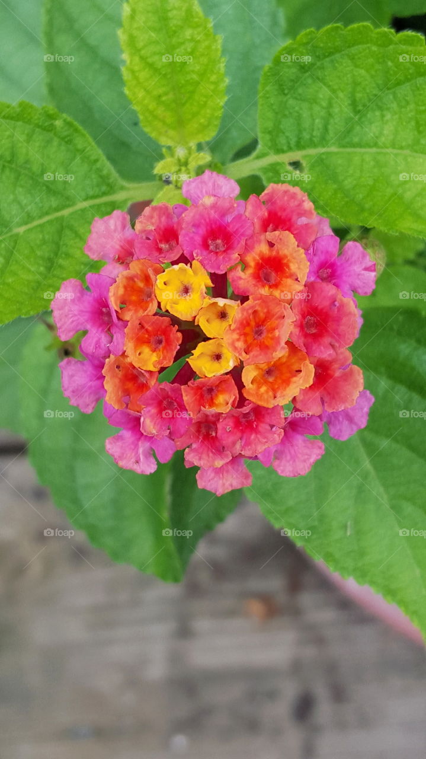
At full length, the pink flower at x=89, y=316 measures close to 11 millimetres.
The flower cluster at x=218, y=332 lies at a distance from the small yellow floret at x=182, y=289 of about 6 millimetres.
To fit around the pink flower at x=89, y=316, the fingers should spread 7 millimetres.
The depth of the flower cluster is 121 millimetres.
The flower cluster measures 37 millimetres across.
